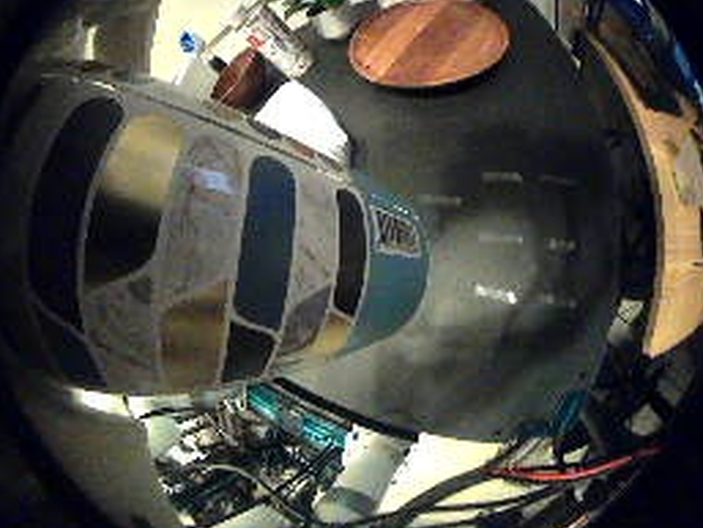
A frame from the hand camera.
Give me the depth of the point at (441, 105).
About 8.6 inches from the camera.

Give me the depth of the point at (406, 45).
About 7.8 inches from the camera.

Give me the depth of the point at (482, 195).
About 8.1 inches from the camera.

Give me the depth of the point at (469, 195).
About 8.4 inches from the camera.

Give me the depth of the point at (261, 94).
About 15.4 inches from the camera.

